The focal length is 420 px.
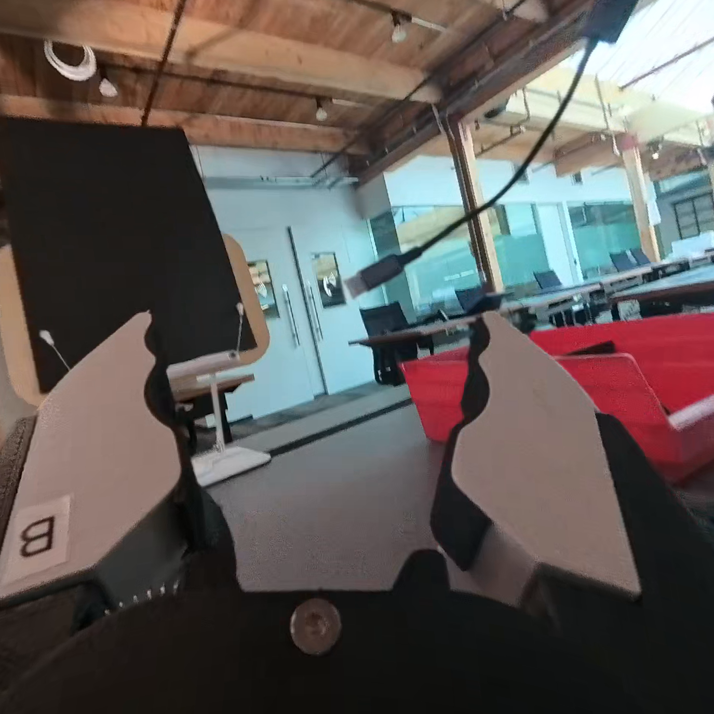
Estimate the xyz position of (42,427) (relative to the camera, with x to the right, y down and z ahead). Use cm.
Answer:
(-6.7, 1.5, 8.3)

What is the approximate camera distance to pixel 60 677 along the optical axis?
0.044 m

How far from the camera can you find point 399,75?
4318 millimetres

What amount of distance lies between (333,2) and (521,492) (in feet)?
14.107

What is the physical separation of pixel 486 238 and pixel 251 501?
503.3 centimetres

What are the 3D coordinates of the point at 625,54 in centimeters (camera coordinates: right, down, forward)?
(304.0, -348.8, 494.8)

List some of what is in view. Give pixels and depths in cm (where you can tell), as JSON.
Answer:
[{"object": "white stand", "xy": [221, 428]}, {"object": "dark table", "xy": [334, 476], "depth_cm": 48.4}, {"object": "red bin", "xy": [631, 379], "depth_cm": 31.0}, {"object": "black panel", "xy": [108, 244], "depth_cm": 56.8}, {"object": "silver-tipped plug", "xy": [377, 274], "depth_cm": 42.7}]

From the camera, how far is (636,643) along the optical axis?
5.6 cm

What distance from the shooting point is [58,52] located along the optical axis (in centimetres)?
262.9

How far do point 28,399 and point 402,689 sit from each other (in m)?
0.583

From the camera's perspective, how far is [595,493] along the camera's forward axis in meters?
0.077

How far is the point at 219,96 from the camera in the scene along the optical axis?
4037 millimetres

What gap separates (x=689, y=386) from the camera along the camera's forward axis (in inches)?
18.09

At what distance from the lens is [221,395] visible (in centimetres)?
191.5

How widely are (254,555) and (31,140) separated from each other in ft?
2.552
